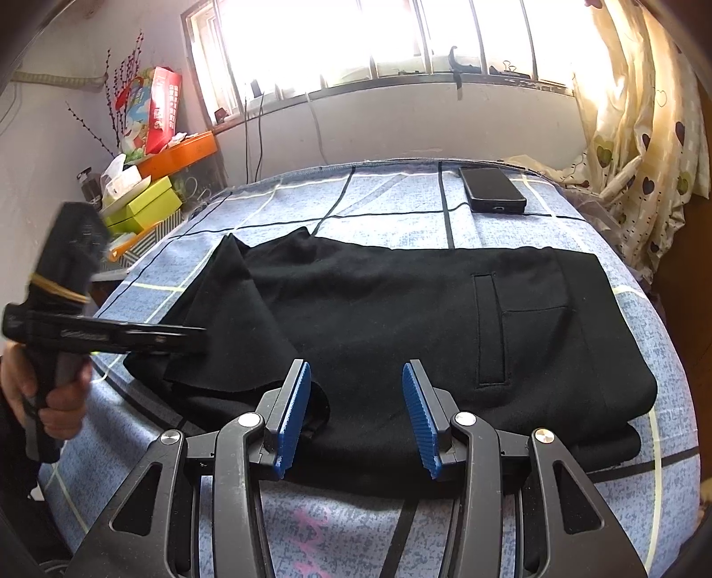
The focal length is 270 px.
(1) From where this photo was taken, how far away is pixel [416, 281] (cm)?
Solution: 21.0 centimeters
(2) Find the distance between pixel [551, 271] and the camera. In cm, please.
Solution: 17.2 centimeters
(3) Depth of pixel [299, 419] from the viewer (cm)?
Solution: 9.0 centimeters
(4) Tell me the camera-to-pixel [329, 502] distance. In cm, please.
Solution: 10.8 centimeters
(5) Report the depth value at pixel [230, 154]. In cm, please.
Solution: 73.1 centimeters
